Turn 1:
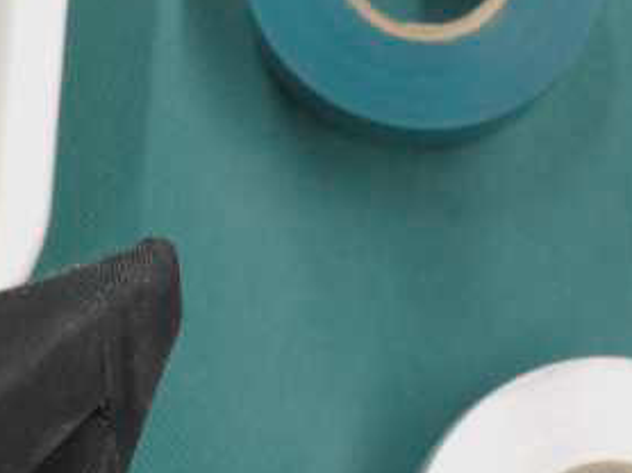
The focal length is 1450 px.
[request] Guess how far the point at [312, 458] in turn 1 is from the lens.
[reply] 11.1 inches
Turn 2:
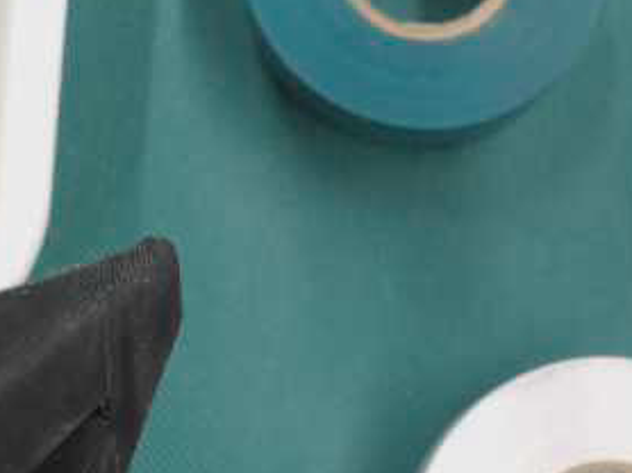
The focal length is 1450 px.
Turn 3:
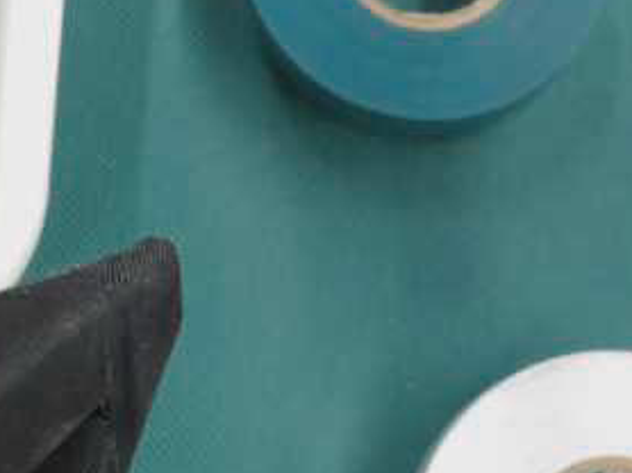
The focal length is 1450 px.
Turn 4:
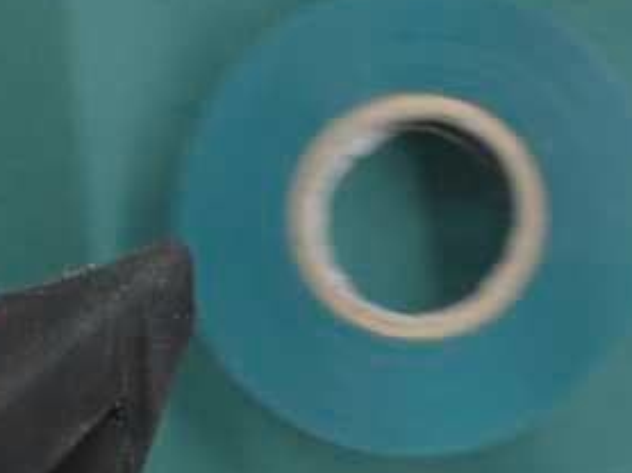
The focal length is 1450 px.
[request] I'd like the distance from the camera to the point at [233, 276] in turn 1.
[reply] 11.3 inches
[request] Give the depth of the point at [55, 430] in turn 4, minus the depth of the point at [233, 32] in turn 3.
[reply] -6.6 inches
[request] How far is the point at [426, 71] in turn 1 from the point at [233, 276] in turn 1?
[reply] 2.2 inches
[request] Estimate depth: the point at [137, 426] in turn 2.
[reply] 6.1 inches
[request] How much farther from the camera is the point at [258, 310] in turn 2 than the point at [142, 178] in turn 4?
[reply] 2.0 inches
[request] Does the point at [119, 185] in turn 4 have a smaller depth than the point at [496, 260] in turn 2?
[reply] Yes
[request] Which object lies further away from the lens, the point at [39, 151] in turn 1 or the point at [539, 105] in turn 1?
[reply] The point at [539, 105] in turn 1
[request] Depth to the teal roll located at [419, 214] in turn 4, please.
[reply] 9.1 inches
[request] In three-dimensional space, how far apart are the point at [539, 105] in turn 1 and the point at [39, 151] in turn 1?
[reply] 4.2 inches
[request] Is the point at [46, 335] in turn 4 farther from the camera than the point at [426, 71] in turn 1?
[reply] No
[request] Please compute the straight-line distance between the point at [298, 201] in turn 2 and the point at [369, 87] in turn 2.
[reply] 1.1 inches
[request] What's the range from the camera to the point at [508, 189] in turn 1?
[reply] 11.5 inches
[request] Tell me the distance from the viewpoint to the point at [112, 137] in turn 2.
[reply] 11.4 inches
